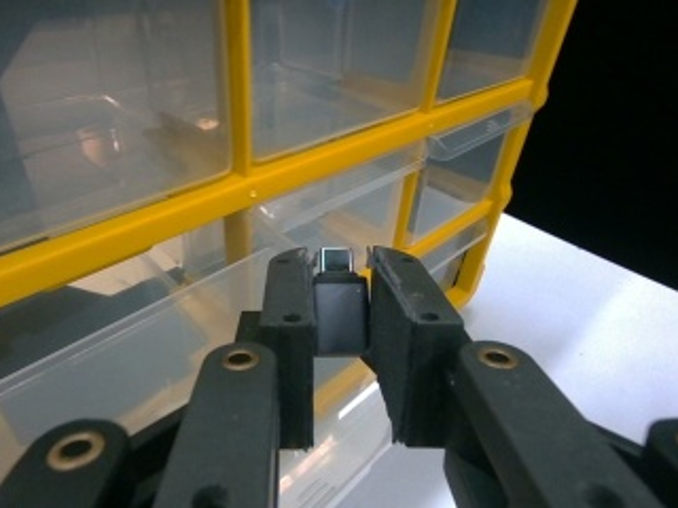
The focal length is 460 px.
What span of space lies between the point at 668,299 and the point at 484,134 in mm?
344

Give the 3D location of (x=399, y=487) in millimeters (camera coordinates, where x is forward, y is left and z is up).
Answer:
(305, -39, -154)

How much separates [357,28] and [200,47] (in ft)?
0.244

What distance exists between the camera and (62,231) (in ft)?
0.451

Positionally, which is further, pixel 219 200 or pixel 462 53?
pixel 462 53

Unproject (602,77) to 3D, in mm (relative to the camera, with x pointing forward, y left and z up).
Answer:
(1004, -551, 371)

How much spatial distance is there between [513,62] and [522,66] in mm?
16

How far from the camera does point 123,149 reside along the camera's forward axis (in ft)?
0.474

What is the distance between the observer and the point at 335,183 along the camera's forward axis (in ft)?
0.712

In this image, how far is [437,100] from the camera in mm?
257

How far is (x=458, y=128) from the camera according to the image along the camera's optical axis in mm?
277

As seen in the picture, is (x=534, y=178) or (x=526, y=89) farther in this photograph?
(x=534, y=178)

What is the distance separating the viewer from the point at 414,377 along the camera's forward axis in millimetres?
79

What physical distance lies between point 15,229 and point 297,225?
120 millimetres

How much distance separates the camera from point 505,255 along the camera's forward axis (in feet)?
1.752

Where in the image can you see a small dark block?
(340, 307)

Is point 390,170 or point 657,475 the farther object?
point 390,170

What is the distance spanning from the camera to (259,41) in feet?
0.545
